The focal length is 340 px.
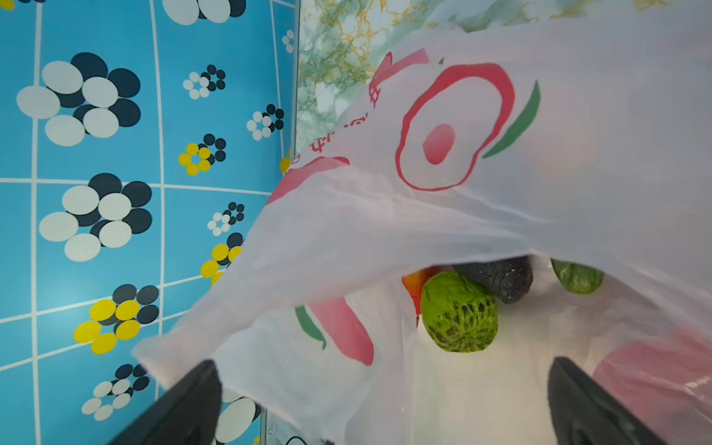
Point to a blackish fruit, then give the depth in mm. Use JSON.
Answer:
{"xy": [496, 279], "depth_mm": 274}

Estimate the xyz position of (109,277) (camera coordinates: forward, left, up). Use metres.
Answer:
(0.491, 0.339, -0.068)

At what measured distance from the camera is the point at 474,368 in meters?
0.35

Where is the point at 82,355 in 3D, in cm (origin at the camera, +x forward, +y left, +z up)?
(49.6, 37.1, -16.6)

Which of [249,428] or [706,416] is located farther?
[249,428]

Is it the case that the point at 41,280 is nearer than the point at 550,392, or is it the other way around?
the point at 550,392

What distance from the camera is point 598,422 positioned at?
0.07 metres

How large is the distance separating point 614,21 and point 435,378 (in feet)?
1.16

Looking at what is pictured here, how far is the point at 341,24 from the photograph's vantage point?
0.43 m

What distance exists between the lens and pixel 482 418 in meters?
0.35

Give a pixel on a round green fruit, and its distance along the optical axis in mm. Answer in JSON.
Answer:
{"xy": [460, 317], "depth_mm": 281}

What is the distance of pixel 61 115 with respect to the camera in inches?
16.18

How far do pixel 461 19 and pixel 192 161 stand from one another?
16.67 inches

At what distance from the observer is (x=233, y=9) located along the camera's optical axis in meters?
0.50

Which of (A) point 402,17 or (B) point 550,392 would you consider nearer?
(B) point 550,392

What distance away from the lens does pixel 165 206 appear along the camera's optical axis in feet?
1.68

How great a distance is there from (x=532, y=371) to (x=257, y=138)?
500 millimetres

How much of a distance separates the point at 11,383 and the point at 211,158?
34.6cm

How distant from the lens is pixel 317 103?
48.2 centimetres
